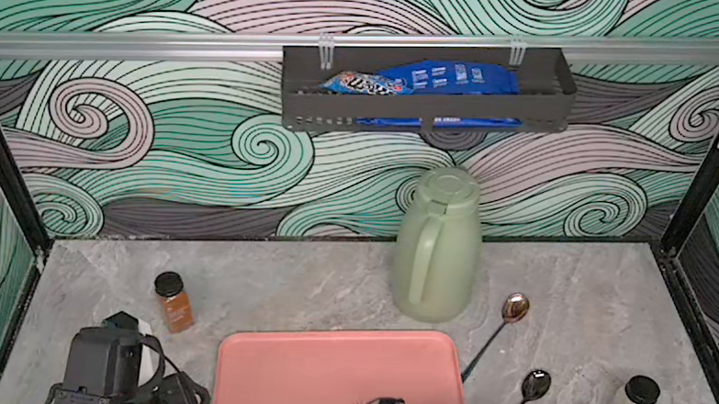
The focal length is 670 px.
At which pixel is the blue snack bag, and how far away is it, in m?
(421, 77), 0.943 m
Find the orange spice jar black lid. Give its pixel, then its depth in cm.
(169, 284), 104.0 cm
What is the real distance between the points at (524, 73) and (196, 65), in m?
0.49
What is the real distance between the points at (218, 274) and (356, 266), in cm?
24.9
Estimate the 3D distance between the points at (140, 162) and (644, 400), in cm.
88.0
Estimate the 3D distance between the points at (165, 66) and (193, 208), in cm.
28.0
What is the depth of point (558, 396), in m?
1.03
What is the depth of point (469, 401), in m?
1.02
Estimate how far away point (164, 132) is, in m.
1.11
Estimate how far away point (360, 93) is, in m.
0.91
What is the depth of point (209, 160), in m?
1.16
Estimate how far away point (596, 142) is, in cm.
112.5
